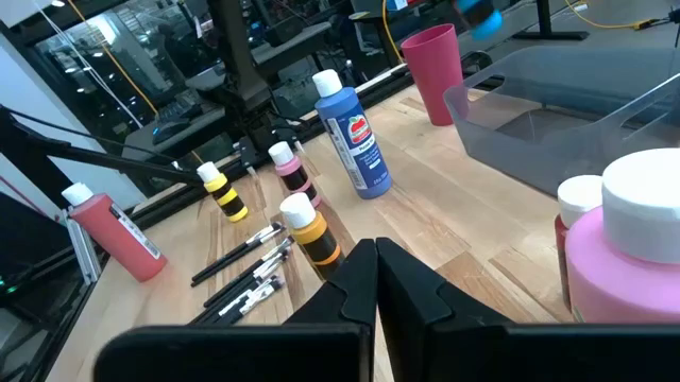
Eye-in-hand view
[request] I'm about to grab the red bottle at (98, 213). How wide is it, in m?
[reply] Approximately 0.050 m
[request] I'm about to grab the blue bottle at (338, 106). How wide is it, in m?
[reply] Approximately 0.048 m
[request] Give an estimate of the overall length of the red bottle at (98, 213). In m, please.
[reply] Approximately 0.164 m
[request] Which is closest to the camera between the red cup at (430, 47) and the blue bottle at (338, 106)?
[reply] The blue bottle
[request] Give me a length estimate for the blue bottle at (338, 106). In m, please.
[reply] Approximately 0.164 m
